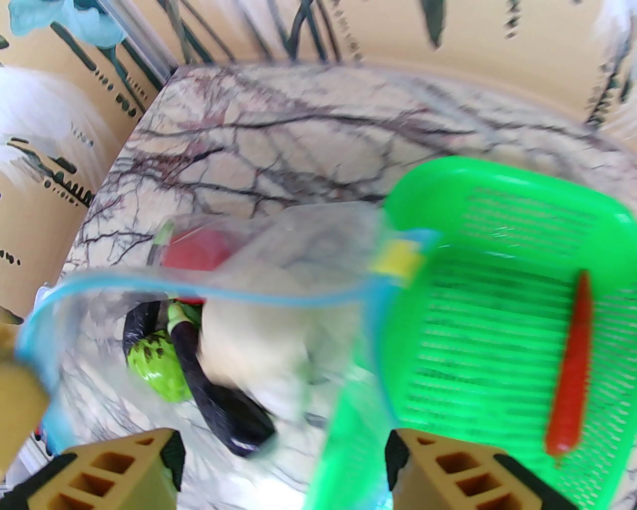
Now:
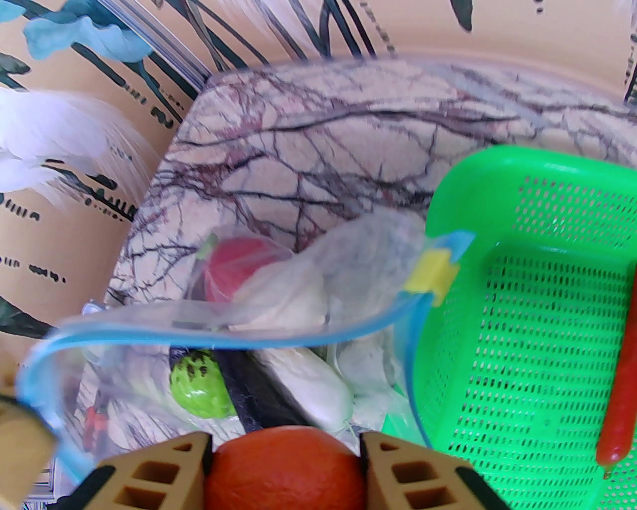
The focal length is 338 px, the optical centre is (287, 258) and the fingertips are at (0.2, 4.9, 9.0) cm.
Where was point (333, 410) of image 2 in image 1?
[288, 394]
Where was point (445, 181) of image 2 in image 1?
[400, 184]
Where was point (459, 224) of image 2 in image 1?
[413, 224]
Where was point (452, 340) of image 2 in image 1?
[398, 332]
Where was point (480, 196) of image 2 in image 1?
[432, 201]
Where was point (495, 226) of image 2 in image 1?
[445, 229]
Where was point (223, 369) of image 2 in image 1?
[179, 351]
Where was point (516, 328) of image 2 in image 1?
[462, 325]
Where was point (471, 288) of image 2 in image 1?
[417, 286]
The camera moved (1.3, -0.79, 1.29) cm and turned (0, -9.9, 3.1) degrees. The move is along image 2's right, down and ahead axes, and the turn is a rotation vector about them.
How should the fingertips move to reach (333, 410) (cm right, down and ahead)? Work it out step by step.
Match in image 1: (288, 394)
Lens distortion: too large to triangulate
Depth by eye ~ 21.4 cm
Right of the camera ~ 3.2 cm
Down from the camera ~ 10.5 cm
From the fingertips = (right, down, depth) - fingertips = (3.2, 10.5, 21.4) - (0.2, 4.9, 9.0) = (3.0, 5.6, 12.4) cm
Between the fingers? no
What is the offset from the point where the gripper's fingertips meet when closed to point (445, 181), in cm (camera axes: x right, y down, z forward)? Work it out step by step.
Match in image 1: (400, 184)
Lens distortion: too large to triangulate
Depth by eye ~ 20.0 cm
Right of the camera ~ 10.5 cm
Down from the camera ~ -5.1 cm
From the fingertips = (right, down, depth) - fingertips = (10.5, -5.1, 20.0) - (0.2, 4.9, 9.0) = (10.3, -10.0, 11.0) cm
Between the fingers? no
